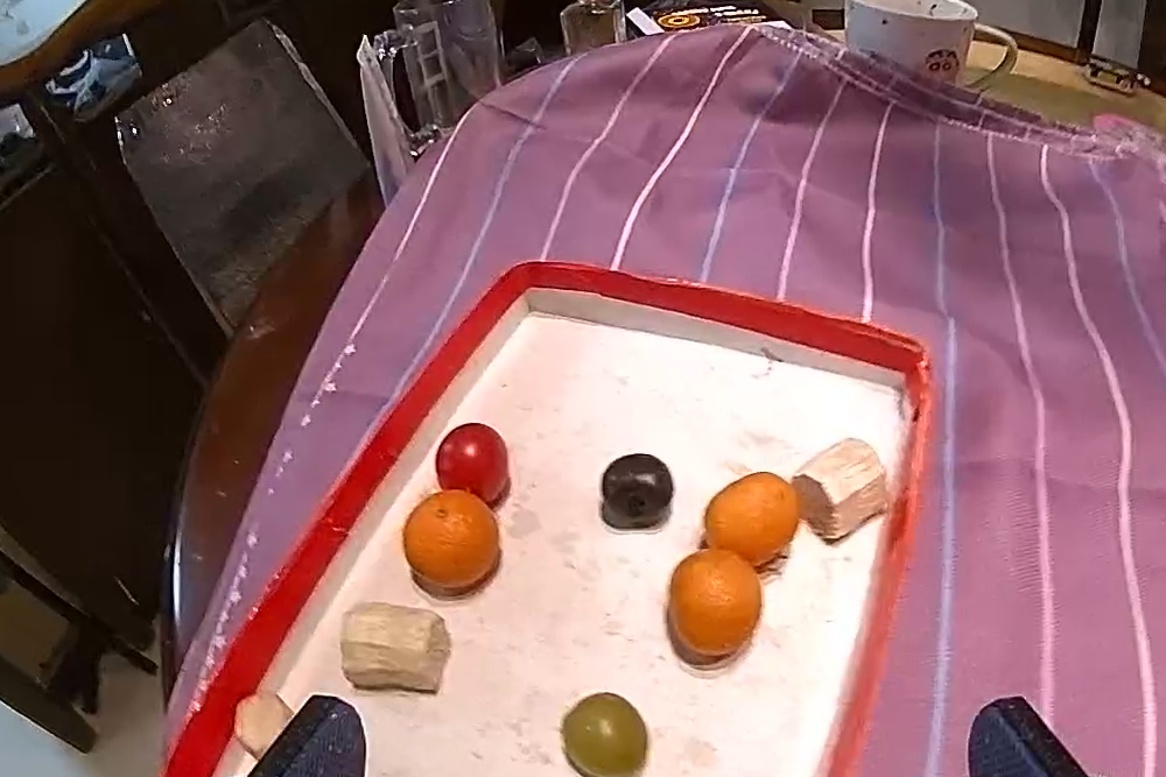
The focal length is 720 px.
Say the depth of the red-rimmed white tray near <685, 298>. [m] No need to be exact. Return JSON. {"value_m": 0.32}
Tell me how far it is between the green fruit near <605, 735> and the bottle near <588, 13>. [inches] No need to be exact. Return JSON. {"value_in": 25}
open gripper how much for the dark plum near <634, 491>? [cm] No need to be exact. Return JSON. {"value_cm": 3}
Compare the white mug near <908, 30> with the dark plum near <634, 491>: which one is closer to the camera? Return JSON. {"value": "dark plum"}
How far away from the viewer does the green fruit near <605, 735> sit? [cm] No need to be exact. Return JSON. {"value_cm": 20}
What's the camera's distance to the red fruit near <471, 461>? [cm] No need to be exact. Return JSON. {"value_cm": 27}
